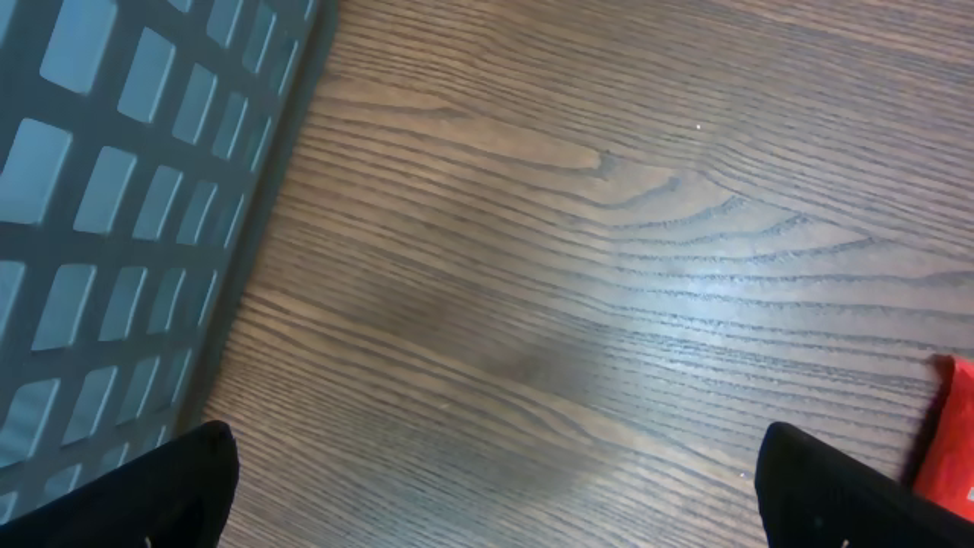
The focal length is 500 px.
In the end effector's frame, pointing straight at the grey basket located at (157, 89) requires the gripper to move up.
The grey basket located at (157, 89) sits 15 centimetres from the gripper's fingertips.
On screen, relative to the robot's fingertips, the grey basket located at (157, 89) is higher.
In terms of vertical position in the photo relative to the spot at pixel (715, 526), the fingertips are further up.
